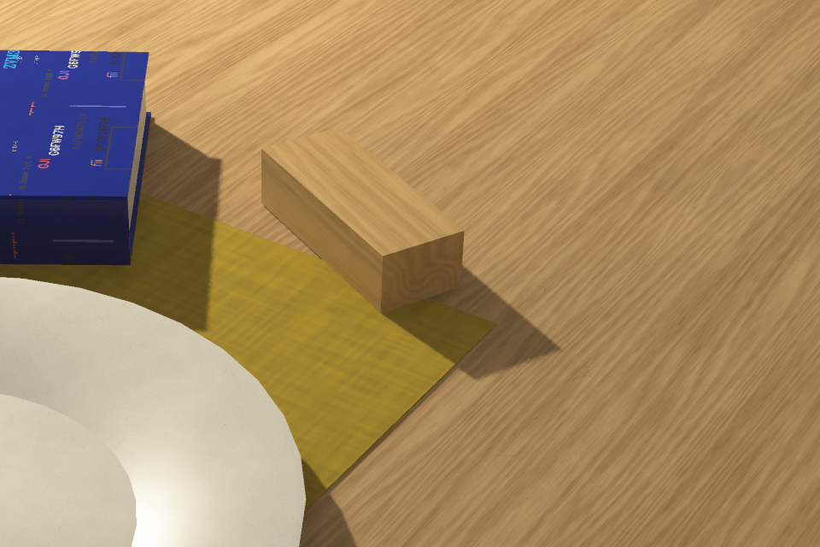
the block at x=362, y=219 distance from viewpoint ... 28.4 inches.
pixel x=8, y=212 z distance from camera ... 28.3 inches.
camera depth of pixel x=782, y=389 ... 27.0 inches.
more remote of pixel x=92, y=187 and pixel x=585, y=123 ... Pixel x=585, y=123.
